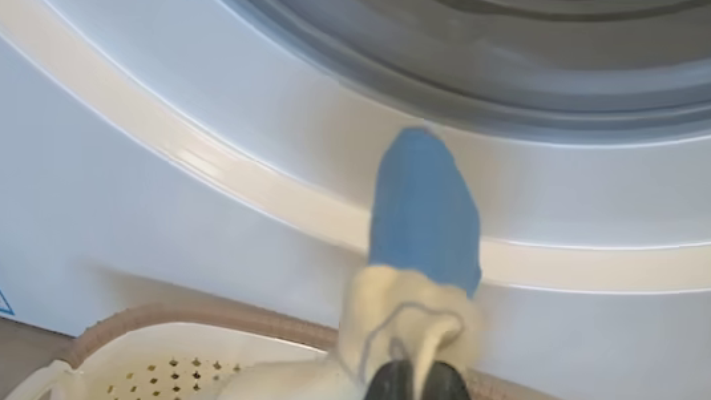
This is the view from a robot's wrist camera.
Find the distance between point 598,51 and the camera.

252 millimeters.

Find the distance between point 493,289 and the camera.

311 millimeters.

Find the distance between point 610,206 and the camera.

274 millimeters.

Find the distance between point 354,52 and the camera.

256 millimeters.

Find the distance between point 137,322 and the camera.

370 millimeters.

